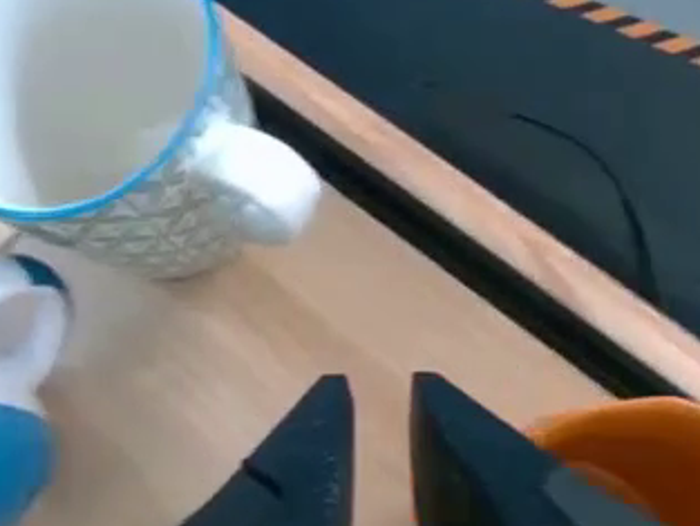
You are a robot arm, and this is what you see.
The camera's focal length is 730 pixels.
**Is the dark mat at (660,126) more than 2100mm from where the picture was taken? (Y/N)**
N

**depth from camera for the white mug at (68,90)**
192mm

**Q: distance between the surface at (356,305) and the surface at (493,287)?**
54mm

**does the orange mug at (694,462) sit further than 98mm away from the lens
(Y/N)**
Y

